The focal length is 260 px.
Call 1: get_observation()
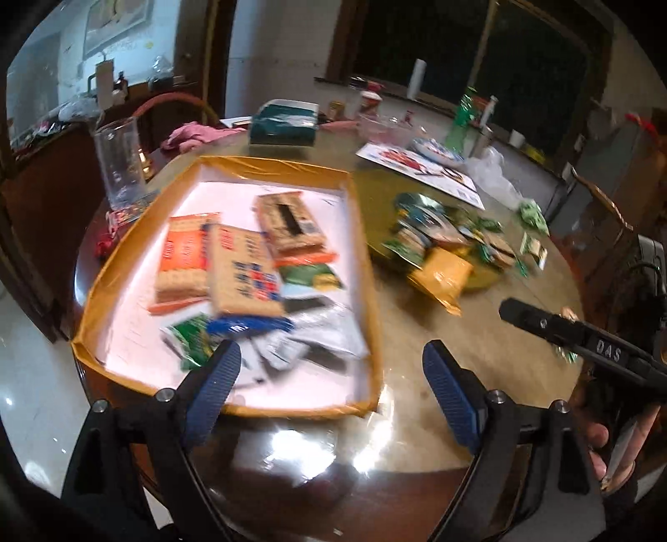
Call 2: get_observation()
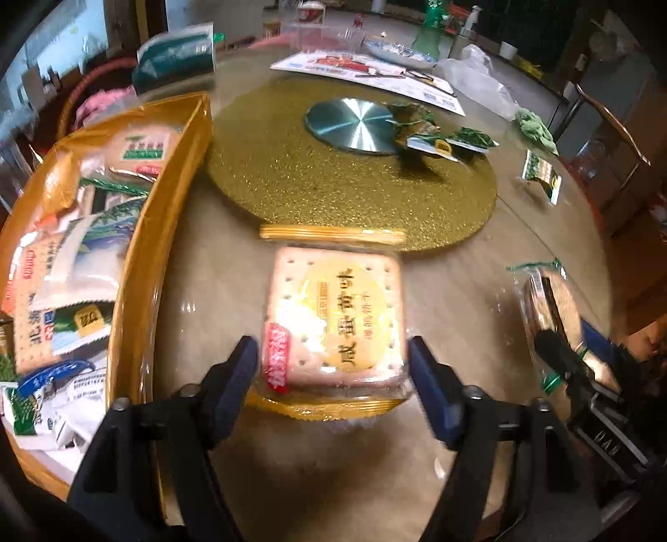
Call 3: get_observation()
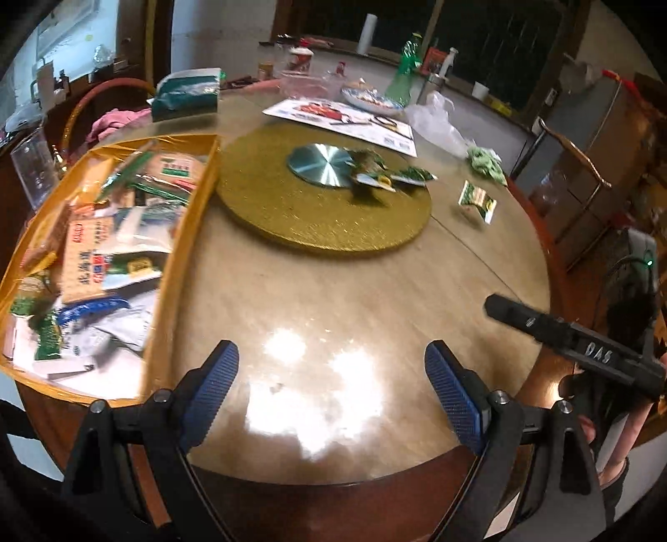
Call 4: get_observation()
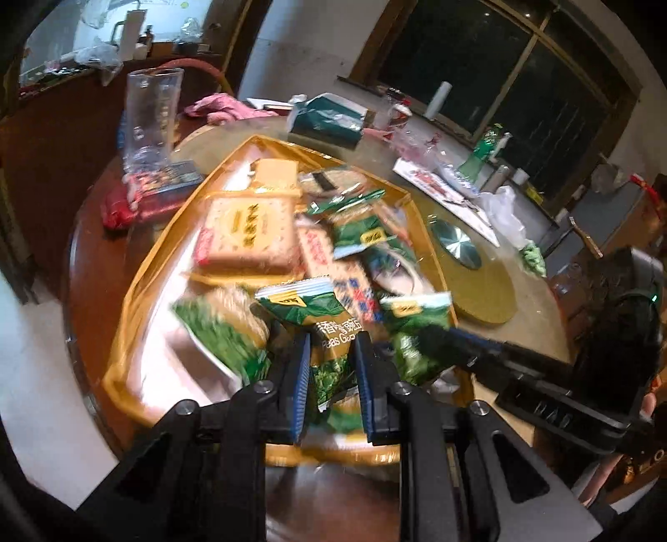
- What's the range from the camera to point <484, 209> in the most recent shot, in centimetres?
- I'd say 67.7 cm.
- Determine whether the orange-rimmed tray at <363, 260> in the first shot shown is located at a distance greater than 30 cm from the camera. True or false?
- false
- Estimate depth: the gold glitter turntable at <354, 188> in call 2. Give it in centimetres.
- 19.4 cm, roughly.
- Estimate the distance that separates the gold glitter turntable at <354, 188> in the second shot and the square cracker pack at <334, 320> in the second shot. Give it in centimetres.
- 12.5 cm
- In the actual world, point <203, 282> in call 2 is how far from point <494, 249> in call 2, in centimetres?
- Roughly 25.2 cm in a straight line.
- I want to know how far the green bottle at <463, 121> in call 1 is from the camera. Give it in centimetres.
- 71.5 cm, roughly.
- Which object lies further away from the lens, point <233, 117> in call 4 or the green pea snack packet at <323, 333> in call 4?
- It would be point <233, 117> in call 4.
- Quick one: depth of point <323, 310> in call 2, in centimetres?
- Roughly 10.8 cm.
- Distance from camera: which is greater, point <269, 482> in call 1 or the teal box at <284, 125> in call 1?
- Probably the teal box at <284, 125> in call 1.
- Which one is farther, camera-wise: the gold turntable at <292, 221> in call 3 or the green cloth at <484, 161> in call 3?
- Farther: the green cloth
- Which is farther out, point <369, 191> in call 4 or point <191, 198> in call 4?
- My answer is point <369, 191> in call 4.
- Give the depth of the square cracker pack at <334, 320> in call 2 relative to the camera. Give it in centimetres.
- About 10.6 cm from the camera.
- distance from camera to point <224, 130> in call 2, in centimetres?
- Point <224, 130> in call 2 sits about 21.6 cm away.
